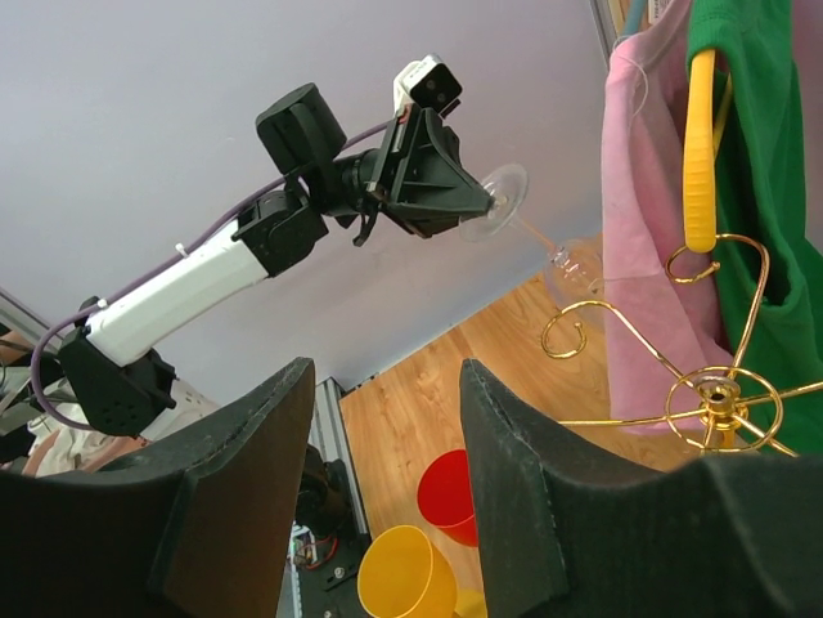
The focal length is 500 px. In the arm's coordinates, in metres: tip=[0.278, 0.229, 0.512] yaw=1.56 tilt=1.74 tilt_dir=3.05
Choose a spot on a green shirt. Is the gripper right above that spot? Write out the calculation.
Green shirt: at (761, 180)
Where the gripper would land: below the image
Error right in the image ~ 0.193 m
Error up in the image ~ 0.188 m
Image right, in the arm's axes = (cos(yaw), sin(yaw)) = (cos(1.56), sin(1.56)) = (0.011, 1.000)
Image up, in the arm's axes = (-sin(yaw), cos(yaw)) = (-1.000, 0.011)
Move = error right * image right + error up * image up = 0.193 * (0.011, 1.000) + 0.188 * (-1.000, 0.011) = (-0.186, 0.195) m
Goal = tip + move = (0.278, 0.229) + (-0.186, 0.195) = (0.092, 0.424) m
Length of the move = sqrt((-0.186)**2 + 0.195**2) = 0.269 m
Lined up (within 0.02 m)? 0.269 >= 0.02, so no
